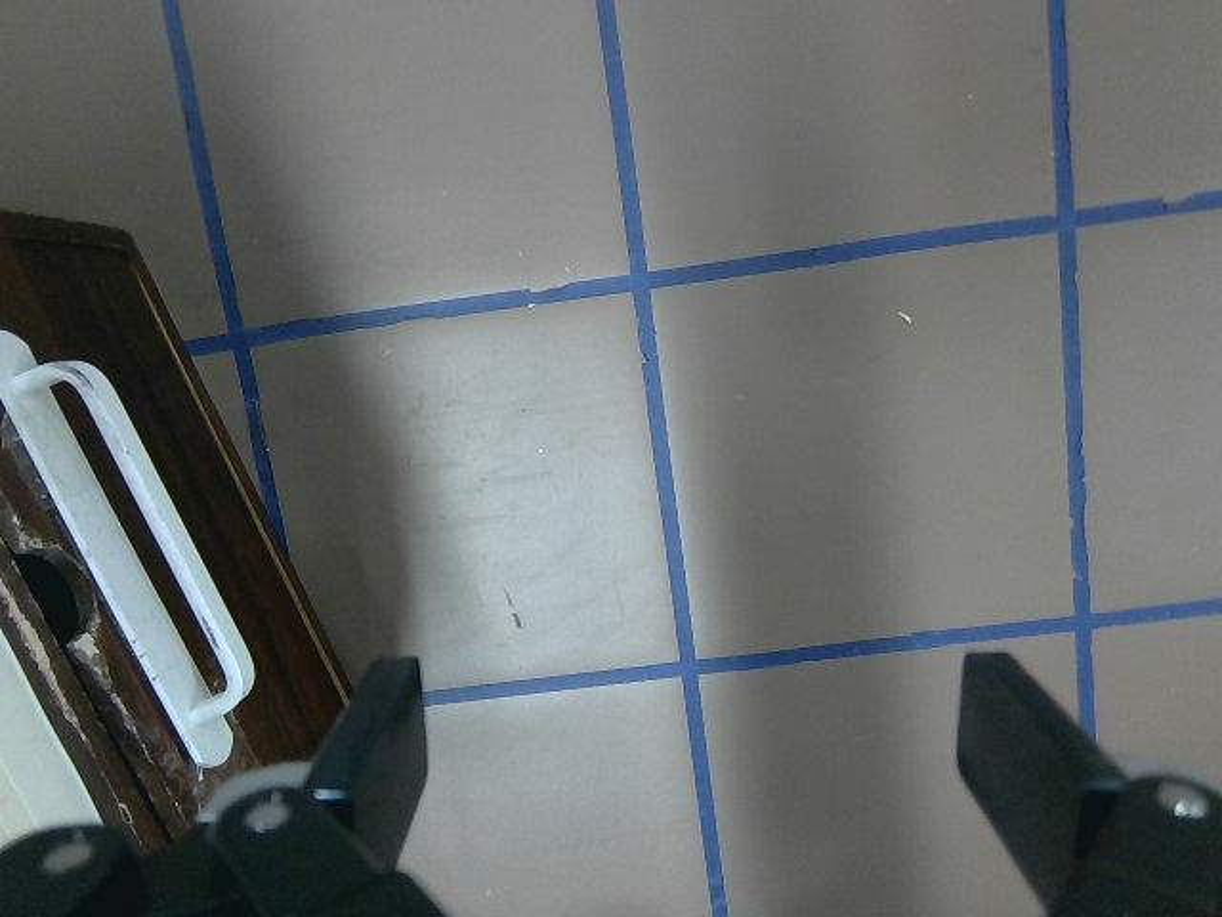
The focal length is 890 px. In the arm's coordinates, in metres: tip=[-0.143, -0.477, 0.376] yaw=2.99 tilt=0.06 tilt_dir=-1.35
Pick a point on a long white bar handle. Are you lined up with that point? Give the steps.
Long white bar handle: at (197, 711)
Going straight down, the gripper lands at: (675, 427)
Error right in the image ≈ -0.203 m
Error up in the image ≈ -0.100 m
Image right, in the arm's axes = (cos(yaw), sin(yaw)) = (cos(2.99), sin(2.99)) = (-0.989, 0.151)
Image up, in the arm's axes = (-sin(yaw), cos(yaw)) = (-0.151, -0.989)
Move = error right * image right + error up * image up = -0.203 * (-0.989, 0.151) + (-0.100) * (-0.151, -0.989) = (0.216, 0.068) m
New position = tip + move = (-0.143, -0.477) + (0.216, 0.068) = (0.073, -0.409) m
Length of the move = sqrt(0.216^2 + 0.068^2) = 0.226 m
Lined up (within 0.02 m)? 0.226 >= 0.02, so no
